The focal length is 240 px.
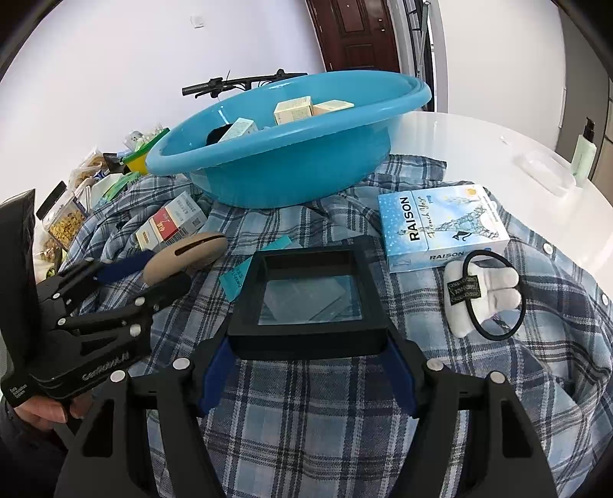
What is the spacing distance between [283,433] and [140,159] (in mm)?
545

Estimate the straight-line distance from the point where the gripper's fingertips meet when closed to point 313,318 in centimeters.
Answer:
2.8

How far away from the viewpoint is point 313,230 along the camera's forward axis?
0.203 m

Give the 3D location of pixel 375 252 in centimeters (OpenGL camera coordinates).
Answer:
(5.1, 0.3, -16.7)

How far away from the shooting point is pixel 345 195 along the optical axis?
21.6 cm

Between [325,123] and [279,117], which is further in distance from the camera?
[279,117]

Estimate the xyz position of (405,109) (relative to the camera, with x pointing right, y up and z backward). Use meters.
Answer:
(0.070, 0.104, -0.132)

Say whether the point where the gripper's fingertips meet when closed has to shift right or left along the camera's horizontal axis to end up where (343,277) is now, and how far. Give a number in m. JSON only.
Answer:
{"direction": "right", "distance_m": 0.020}

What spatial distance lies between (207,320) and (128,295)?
140mm

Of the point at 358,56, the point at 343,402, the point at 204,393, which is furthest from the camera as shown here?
the point at 358,56

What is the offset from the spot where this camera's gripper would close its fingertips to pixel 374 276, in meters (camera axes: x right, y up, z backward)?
(0.048, 0.022, -0.031)

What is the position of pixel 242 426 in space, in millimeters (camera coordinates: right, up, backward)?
(-41, -111, -120)

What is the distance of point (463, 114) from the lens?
1008 millimetres

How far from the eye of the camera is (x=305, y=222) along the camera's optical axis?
0.213 m

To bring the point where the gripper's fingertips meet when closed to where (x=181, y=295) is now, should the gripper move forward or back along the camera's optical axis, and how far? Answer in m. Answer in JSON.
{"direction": "forward", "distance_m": 0.033}

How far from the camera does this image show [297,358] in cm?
9.6

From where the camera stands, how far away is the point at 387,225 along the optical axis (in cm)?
14.7

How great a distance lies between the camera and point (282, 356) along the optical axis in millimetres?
95

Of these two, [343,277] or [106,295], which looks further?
[106,295]

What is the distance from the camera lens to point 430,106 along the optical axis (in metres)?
1.817

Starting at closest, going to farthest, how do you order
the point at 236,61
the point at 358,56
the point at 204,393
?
the point at 204,393, the point at 236,61, the point at 358,56

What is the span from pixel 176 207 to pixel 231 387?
0.219 metres

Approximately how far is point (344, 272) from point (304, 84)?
1.220 ft

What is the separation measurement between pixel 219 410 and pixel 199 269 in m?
0.133

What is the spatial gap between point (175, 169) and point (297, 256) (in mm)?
111

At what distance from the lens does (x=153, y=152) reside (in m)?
0.208
